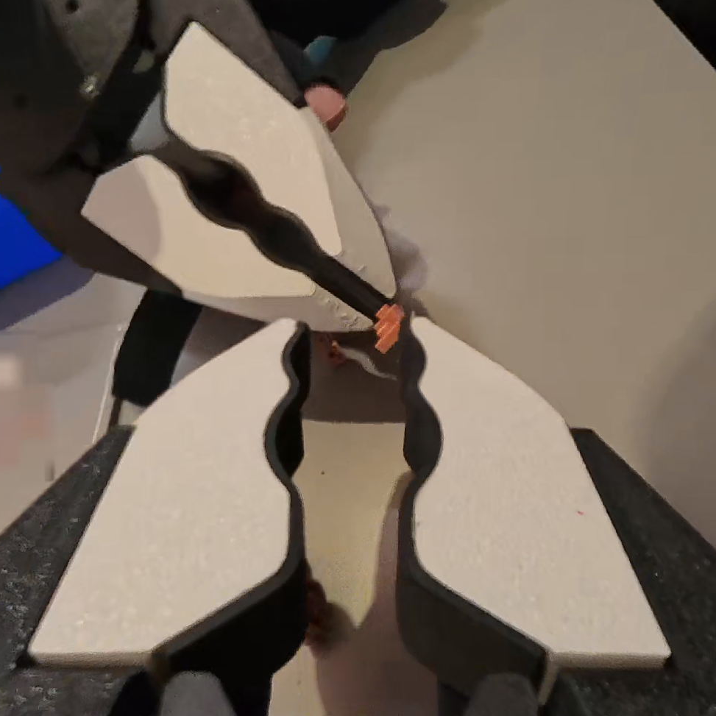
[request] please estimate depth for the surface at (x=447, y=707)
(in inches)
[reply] 6 inches
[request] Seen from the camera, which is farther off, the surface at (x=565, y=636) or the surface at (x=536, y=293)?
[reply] the surface at (x=536, y=293)
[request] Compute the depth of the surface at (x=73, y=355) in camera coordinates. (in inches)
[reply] 10 inches
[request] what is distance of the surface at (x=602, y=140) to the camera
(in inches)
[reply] 9 inches
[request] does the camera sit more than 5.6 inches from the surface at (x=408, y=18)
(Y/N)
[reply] Y
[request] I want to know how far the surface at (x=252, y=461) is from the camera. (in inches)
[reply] 3 inches
